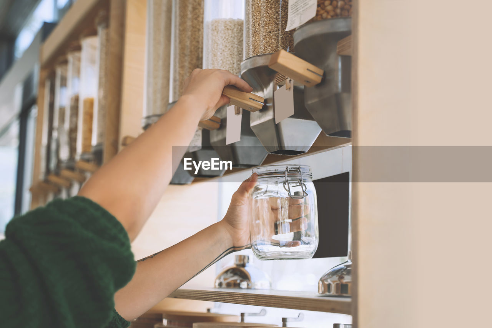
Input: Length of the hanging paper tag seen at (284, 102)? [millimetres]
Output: Looks like 82 millimetres.
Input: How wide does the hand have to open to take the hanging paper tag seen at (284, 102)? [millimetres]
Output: The hanging paper tag seen at (284, 102): about 36 millimetres.
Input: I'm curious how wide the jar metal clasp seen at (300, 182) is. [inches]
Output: roughly 1.4 inches
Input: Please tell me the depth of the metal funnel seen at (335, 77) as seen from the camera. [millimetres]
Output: It's about 1227 millimetres away.
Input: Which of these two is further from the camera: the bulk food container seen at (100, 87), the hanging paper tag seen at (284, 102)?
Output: the bulk food container
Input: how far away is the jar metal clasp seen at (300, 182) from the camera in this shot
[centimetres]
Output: 136.8 centimetres.
